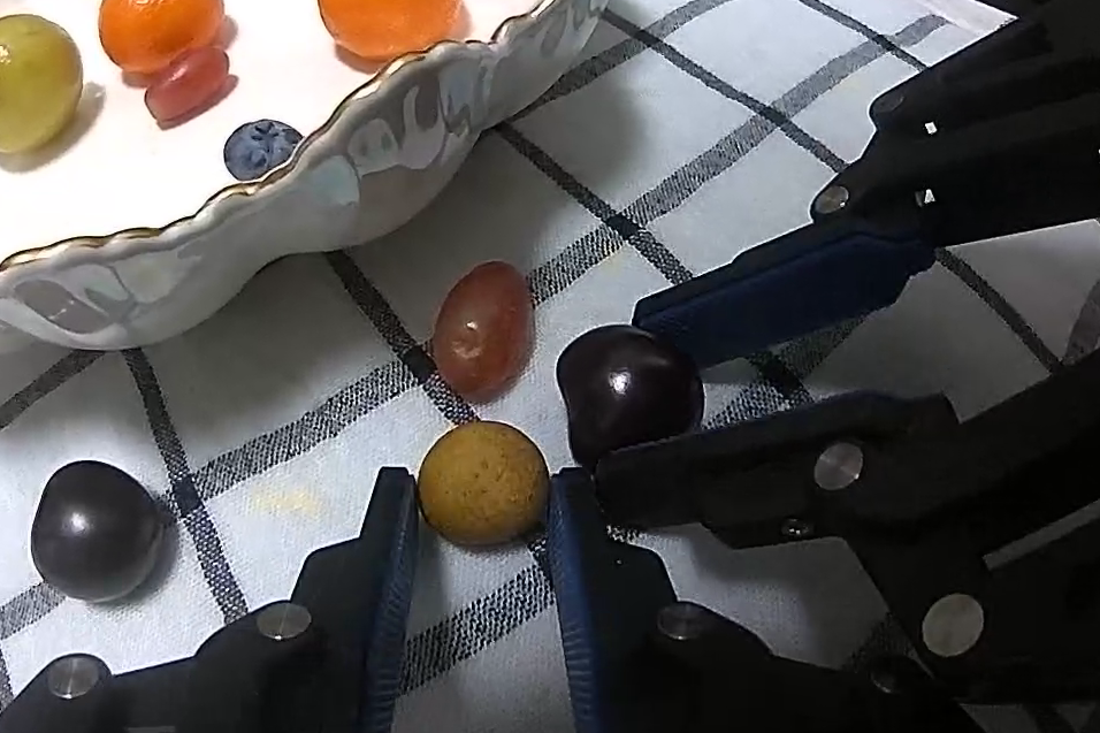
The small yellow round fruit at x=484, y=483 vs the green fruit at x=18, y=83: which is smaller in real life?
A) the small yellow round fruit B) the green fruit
A
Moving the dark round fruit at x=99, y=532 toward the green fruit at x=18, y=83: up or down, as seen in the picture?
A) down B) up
B
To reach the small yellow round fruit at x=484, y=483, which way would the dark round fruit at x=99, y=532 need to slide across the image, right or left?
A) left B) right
B
